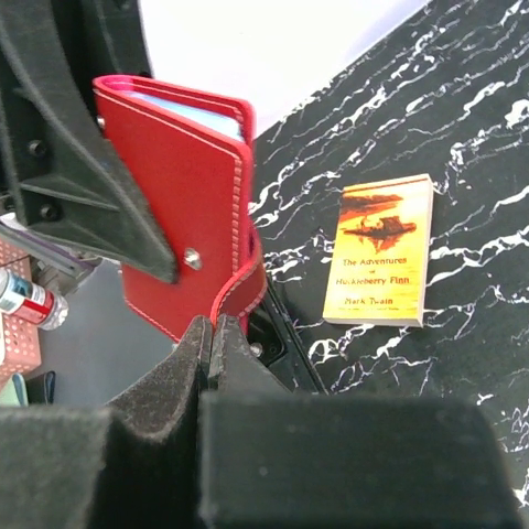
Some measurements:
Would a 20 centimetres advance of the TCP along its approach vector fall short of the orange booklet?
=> Yes.
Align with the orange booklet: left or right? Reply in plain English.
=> Right, no doubt.
